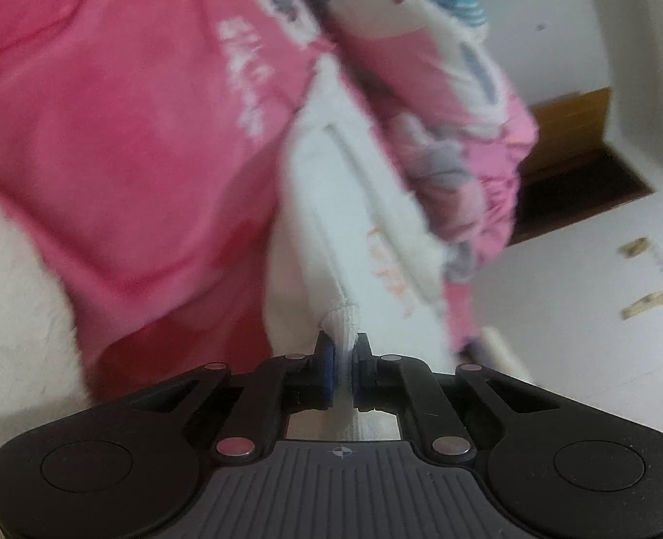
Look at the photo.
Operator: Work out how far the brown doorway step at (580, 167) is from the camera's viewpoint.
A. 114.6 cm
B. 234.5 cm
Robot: B
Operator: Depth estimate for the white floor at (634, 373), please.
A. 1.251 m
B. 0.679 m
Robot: A
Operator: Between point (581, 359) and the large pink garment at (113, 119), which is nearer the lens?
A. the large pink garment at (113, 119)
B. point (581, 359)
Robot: A
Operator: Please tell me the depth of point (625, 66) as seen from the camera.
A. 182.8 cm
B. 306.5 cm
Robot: A
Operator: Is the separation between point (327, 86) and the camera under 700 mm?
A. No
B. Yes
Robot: B
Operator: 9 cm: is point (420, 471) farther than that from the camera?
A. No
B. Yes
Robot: A
